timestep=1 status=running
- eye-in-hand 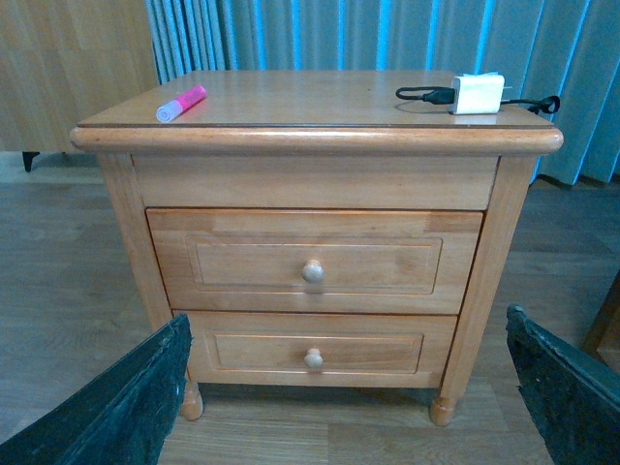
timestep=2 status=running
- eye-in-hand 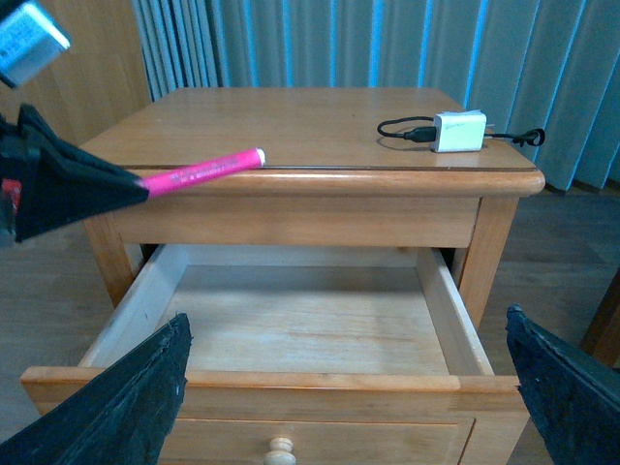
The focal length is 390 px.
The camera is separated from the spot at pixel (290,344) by 0.442 meters.
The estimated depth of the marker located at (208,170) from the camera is 0.267 meters.
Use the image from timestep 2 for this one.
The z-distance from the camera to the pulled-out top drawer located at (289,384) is 0.272 meters.
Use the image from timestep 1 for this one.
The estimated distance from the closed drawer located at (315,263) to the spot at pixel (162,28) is 1.166 meters.
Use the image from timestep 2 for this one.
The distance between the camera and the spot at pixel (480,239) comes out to 0.409 meters.
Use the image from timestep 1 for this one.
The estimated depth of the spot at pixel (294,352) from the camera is 0.547 meters.
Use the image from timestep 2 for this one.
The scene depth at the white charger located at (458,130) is 0.391 meters.
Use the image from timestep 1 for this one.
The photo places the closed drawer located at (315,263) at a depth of 0.454 meters.
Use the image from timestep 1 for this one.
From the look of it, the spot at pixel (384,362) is 0.554 meters from the camera.
